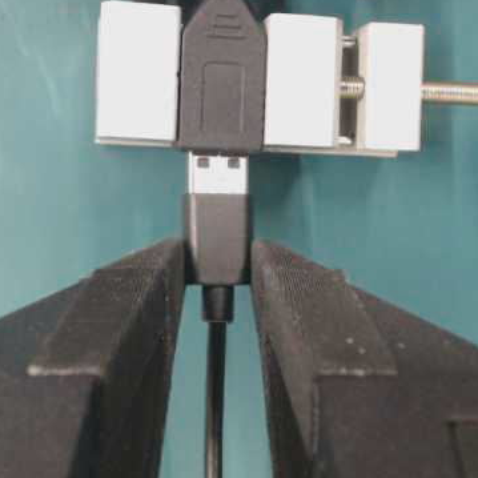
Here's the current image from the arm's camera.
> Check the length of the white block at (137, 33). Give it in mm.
27 mm
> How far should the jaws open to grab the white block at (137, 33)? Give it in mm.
16 mm
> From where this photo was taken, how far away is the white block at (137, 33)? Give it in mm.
169 mm
